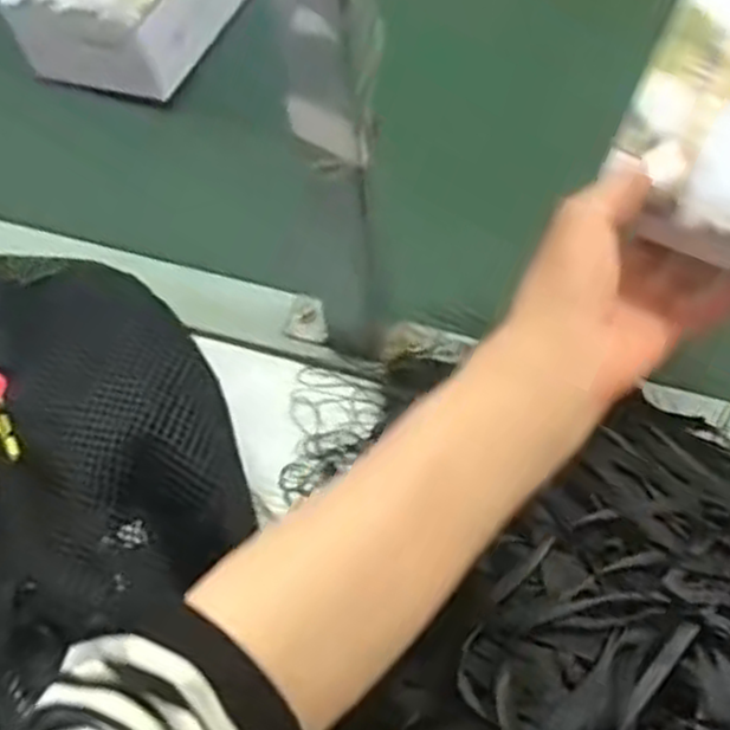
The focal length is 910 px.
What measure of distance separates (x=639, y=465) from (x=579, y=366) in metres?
0.10

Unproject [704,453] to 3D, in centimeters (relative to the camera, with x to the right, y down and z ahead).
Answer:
(16.9, 4.6, 43.8)

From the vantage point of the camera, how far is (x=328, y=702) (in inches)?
13.01

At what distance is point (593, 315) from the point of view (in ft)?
1.18

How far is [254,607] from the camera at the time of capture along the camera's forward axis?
1.073ft

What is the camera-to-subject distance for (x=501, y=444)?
346 mm

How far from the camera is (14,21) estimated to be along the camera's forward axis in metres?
0.62

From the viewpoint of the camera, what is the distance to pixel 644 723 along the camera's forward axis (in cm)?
33.9

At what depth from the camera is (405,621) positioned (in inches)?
13.32

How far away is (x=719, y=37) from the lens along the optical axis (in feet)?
1.28

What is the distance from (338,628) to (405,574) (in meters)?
0.03

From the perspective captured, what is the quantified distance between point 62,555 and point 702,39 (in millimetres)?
345

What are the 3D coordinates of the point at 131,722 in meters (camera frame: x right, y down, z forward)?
(-0.076, 0.118, 0.293)

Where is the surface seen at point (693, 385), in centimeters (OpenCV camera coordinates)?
(17.1, 1.2, 46.3)

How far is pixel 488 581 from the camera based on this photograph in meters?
0.38
